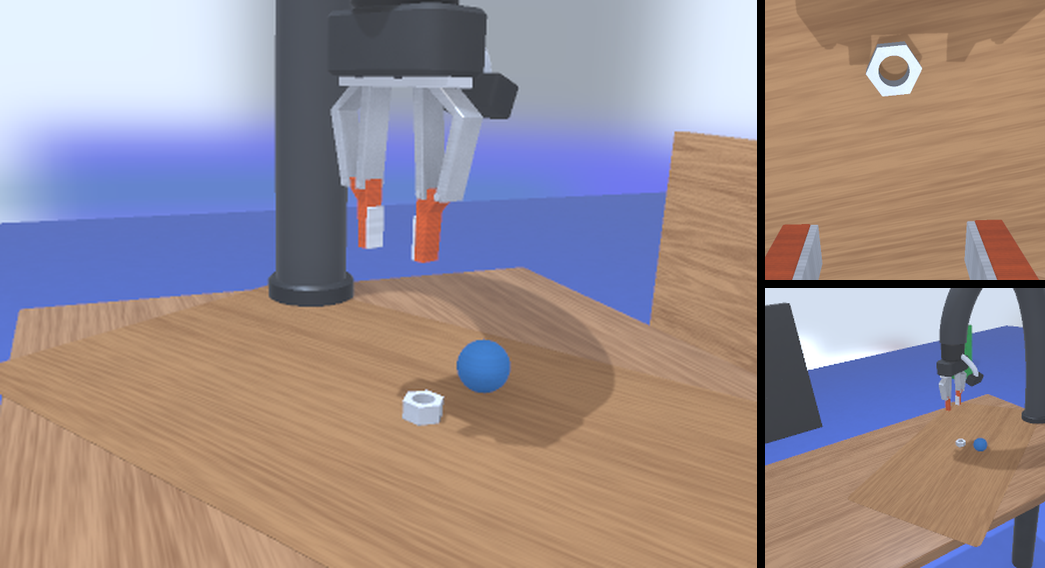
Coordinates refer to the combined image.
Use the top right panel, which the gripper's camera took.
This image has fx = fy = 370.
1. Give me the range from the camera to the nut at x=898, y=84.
197 millimeters
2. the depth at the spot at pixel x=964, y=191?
238 millimeters
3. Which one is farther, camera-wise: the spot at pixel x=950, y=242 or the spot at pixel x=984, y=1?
The spot at pixel x=950, y=242
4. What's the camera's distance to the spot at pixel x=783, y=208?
234 millimeters
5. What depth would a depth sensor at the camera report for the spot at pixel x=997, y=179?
236 millimeters
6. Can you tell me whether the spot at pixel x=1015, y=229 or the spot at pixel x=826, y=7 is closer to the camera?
The spot at pixel x=826, y=7
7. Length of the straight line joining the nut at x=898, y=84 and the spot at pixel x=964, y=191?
86 millimeters
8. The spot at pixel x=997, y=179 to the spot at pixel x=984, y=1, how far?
108 millimeters
